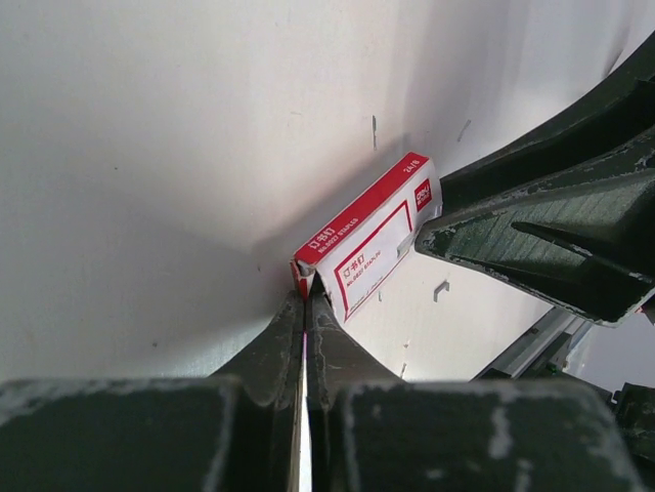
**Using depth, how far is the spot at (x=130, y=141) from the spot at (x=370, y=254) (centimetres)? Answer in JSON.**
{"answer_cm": 8.4}

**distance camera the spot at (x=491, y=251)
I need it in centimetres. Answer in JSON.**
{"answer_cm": 16.6}

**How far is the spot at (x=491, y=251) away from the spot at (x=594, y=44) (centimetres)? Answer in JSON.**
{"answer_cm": 24.8}

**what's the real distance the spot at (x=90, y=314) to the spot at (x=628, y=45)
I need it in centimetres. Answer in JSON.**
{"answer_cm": 47.0}

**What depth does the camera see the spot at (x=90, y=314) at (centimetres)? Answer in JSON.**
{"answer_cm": 10.0}

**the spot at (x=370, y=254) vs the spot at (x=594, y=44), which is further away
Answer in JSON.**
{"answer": "spot at (x=594, y=44)"}

